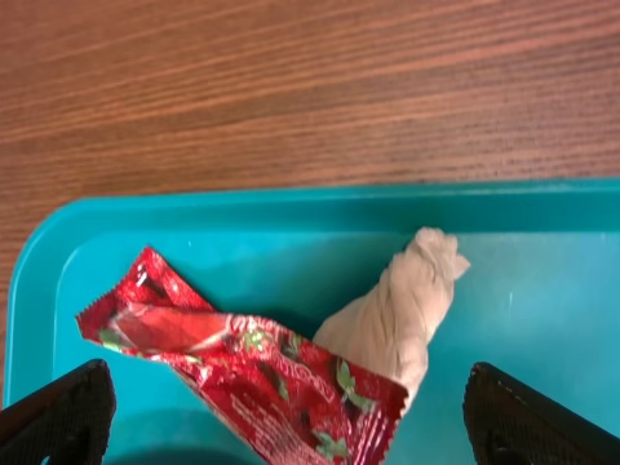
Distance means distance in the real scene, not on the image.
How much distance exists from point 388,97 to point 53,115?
0.18 m

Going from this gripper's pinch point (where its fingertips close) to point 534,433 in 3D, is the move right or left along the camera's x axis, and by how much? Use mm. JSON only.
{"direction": "right", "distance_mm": 43}

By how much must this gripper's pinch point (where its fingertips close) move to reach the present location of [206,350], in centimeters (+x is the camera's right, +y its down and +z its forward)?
(-3.4, 1.0, 6.3)

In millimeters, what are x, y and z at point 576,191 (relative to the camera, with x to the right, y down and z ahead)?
(87, -13, 141)

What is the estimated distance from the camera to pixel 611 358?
15.1 centimetres

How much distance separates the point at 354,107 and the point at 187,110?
0.08 meters

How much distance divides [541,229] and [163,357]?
0.15 meters

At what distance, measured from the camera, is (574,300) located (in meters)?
0.15

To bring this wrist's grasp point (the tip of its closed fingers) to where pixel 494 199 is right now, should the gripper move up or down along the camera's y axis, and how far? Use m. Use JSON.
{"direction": "up", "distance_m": 0.046}

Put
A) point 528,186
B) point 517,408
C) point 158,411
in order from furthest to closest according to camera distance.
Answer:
1. point 158,411
2. point 528,186
3. point 517,408

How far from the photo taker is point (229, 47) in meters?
0.20

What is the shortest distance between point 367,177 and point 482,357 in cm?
8.2

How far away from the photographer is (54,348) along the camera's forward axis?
20.4 cm

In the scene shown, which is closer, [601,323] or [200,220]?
[601,323]

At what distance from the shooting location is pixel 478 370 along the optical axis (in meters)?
0.09

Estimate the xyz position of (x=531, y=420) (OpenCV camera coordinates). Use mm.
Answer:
(37, 32, 72)

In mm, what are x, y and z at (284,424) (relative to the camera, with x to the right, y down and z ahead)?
(-9, 66, 143)

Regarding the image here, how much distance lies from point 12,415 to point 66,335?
0.16 metres

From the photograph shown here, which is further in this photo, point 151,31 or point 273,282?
point 151,31

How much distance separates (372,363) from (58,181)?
0.19 metres

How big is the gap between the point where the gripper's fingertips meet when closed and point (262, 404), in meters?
0.06

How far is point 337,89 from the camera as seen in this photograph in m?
0.18

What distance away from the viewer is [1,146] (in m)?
0.23

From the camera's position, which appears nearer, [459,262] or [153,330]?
[459,262]

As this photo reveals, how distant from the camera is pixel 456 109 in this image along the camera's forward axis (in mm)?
171

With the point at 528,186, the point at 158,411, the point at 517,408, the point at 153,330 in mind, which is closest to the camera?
the point at 517,408

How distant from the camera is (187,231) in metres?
0.19
